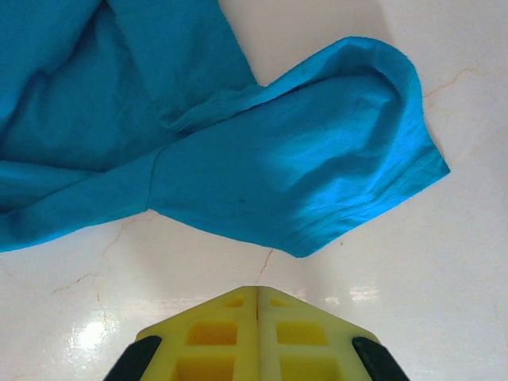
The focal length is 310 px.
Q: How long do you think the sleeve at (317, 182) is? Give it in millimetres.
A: 152 millimetres or so.
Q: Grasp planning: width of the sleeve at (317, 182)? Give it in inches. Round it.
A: Approximately 4 inches.
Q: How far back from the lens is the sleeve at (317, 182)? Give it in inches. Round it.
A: Its depth is about 7 inches.
